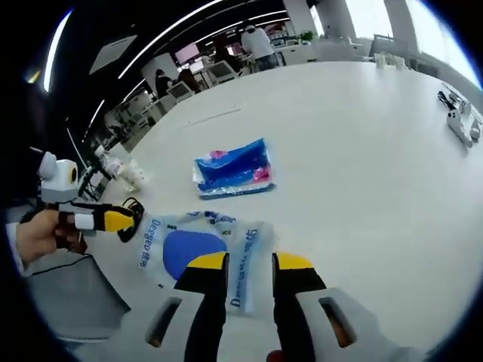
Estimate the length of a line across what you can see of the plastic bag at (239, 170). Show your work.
Physical size ~ 13.0 cm
Opposite edges: (194, 182), (270, 163)
Apparent size = sqrt((270 - 194)**2 + (182 - 163)**2) = 78 px
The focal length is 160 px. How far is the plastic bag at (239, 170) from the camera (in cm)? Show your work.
Distance = focal length * physical size / apparent size = 160 * 13.0 / 78 = 26.7 cm
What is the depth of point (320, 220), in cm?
16.8
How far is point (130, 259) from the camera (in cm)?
22.8
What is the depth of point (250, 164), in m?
0.252
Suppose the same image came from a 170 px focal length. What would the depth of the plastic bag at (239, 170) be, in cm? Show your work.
Distance = focal length * physical size / apparent size = 170 * 13.0 / 78 = 28.3 cm
